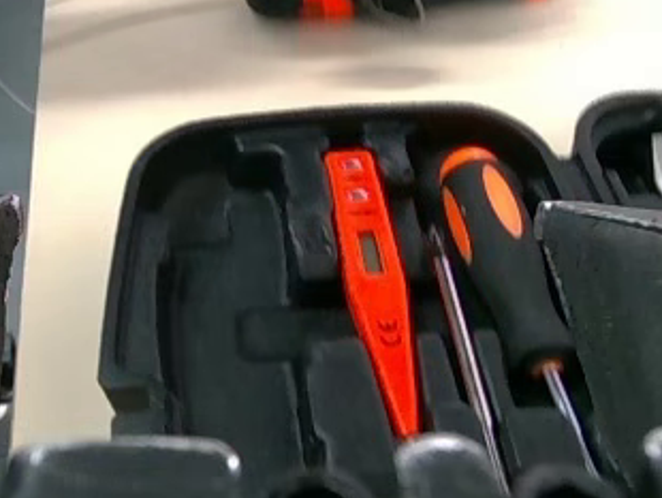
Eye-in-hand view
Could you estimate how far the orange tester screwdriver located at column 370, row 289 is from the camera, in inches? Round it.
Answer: 10
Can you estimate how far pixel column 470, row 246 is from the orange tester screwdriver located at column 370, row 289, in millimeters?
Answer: 36
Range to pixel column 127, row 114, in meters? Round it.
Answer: 0.35
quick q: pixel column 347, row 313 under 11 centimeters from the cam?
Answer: No
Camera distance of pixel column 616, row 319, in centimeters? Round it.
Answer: 9
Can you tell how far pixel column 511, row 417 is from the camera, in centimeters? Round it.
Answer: 23
